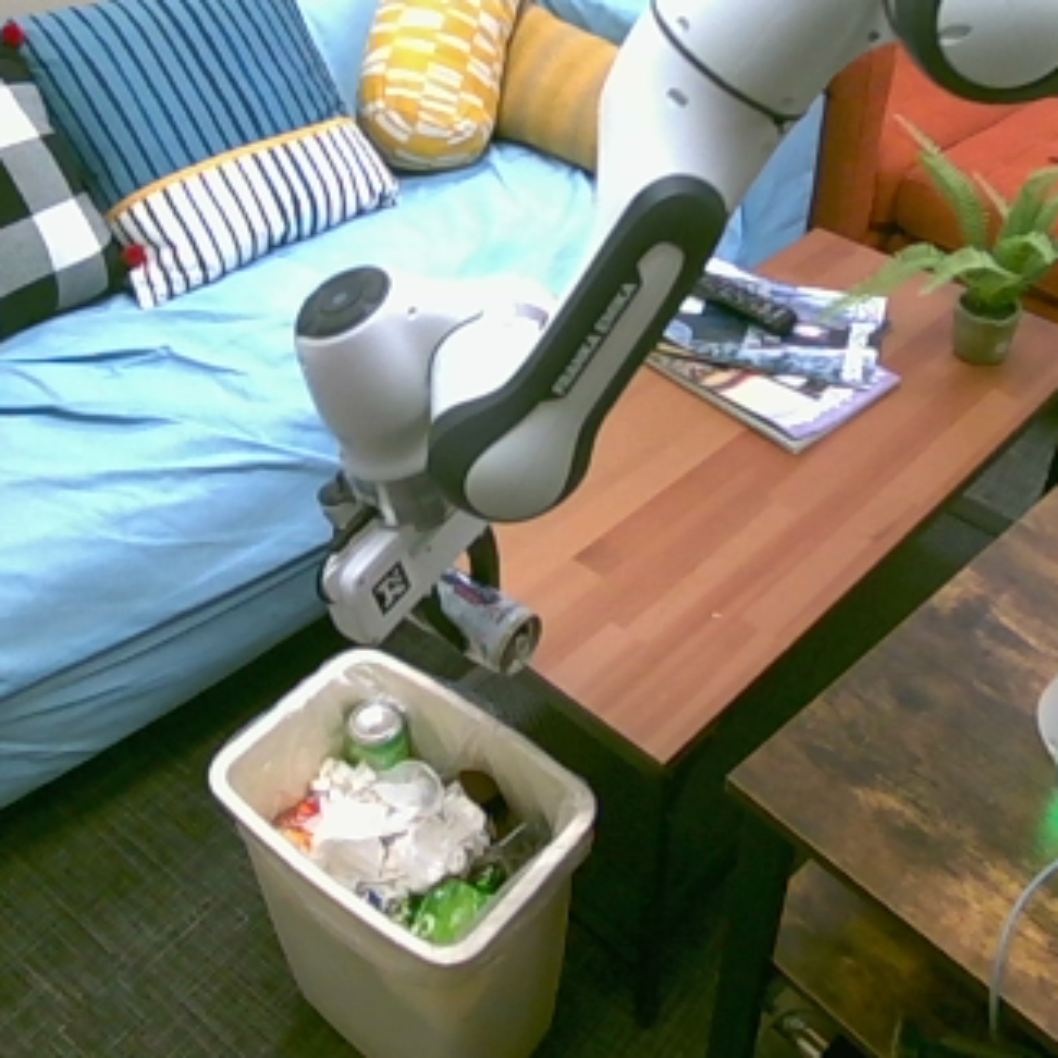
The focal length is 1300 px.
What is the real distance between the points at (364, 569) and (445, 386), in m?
0.168
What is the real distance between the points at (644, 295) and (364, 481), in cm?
26.9
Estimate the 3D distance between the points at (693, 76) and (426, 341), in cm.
25.3
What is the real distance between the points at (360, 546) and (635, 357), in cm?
27.5
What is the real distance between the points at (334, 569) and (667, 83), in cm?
41.2
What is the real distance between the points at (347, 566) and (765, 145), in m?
0.411
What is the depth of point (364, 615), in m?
0.919
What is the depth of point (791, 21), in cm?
69.4
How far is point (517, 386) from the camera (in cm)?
76.7
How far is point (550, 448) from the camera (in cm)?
78.0
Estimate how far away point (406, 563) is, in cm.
94.3
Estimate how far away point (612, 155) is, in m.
0.746
